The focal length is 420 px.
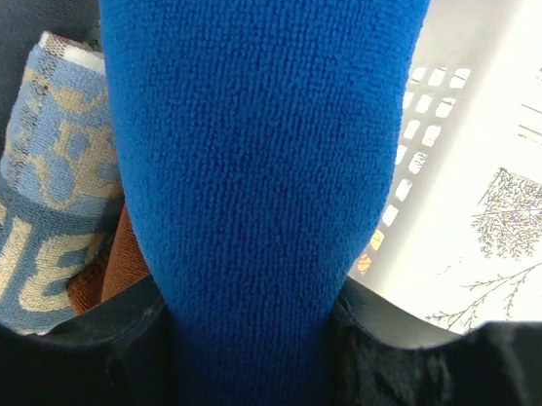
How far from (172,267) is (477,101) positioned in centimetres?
11.4

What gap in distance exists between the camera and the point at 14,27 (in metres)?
0.17

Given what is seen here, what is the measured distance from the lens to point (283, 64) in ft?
0.23

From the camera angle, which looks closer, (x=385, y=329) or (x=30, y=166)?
(x=385, y=329)

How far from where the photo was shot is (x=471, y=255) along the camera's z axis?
24.8 cm

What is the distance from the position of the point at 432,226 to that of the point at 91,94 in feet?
0.46

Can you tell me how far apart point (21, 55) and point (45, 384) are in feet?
0.59

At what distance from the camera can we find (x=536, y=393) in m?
0.03

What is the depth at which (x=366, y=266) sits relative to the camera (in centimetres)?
15.9

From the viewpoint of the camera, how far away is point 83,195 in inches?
6.92

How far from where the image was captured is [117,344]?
0.204ft

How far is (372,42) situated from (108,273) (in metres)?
0.14

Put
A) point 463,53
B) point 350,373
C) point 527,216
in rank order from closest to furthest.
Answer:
point 350,373
point 463,53
point 527,216

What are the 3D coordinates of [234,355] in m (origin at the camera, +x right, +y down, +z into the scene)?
(-0.008, 0.032, 0.088)

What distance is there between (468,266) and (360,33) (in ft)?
0.70

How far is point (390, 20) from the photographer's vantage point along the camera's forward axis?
0.244 ft

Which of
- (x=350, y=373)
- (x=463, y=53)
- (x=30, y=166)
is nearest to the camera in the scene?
(x=350, y=373)

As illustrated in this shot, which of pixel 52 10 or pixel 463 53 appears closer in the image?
pixel 463 53

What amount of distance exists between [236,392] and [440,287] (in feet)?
0.64

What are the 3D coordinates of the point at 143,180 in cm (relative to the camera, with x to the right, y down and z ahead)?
(-2.5, -0.4, 8.2)

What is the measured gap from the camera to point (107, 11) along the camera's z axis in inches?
3.03

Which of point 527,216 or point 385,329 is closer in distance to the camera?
point 385,329

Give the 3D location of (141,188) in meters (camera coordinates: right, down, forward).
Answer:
(-0.026, -0.003, 0.083)
